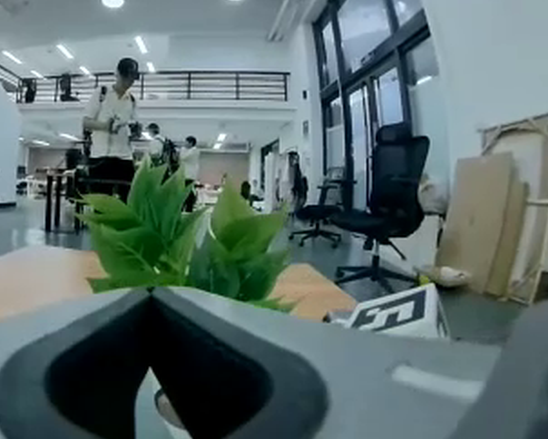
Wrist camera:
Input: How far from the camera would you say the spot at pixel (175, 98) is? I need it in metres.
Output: I'd say 5.79 meters.
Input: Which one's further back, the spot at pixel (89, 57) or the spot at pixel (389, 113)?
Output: The spot at pixel (89, 57) is the more distant one.
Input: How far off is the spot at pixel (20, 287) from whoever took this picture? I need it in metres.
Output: Estimated at 0.46 meters.
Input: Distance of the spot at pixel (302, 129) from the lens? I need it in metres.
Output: It's about 6.45 meters away.
